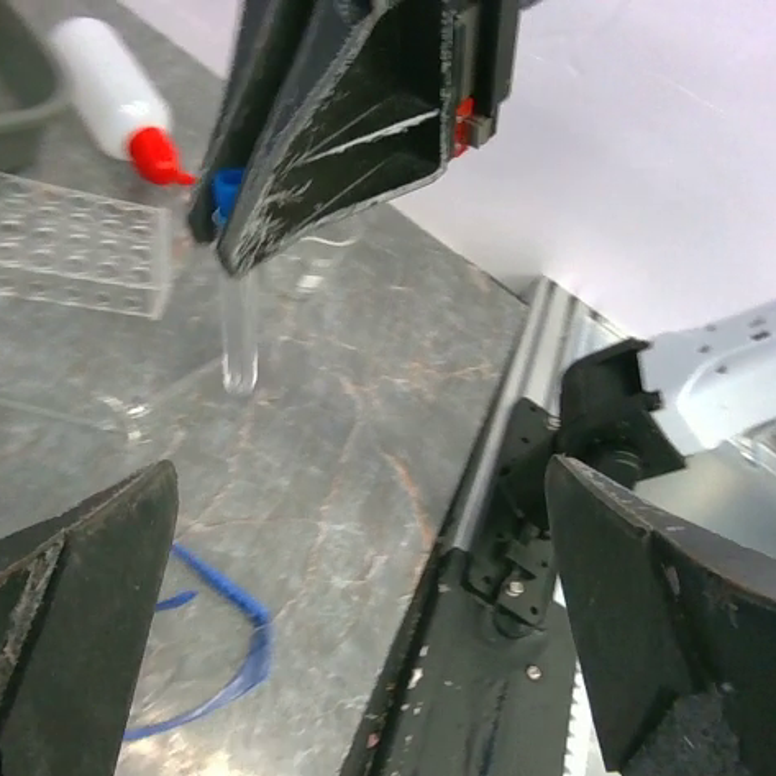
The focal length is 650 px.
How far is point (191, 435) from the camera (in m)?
0.402
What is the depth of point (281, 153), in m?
0.178
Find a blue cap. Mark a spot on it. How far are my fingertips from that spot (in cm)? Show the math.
Where the fingertips would meet: at (361, 476), depth ~ 14.9 cm
Blue cap: at (225, 179), depth ~ 19.1 cm
Ahead = object depth - fingertip depth = 19.1 - 14.9 = 4.2 cm
Right of the fingertips ~ -4.1 cm
Down from the fingertips ~ -8.3 cm
Total distance = sqrt(ahead**2 + right**2 + down**2) = sqrt(4.2**2 + (-4.1)**2 + (-8.3)**2) = 10.2 cm
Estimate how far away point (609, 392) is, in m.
0.396
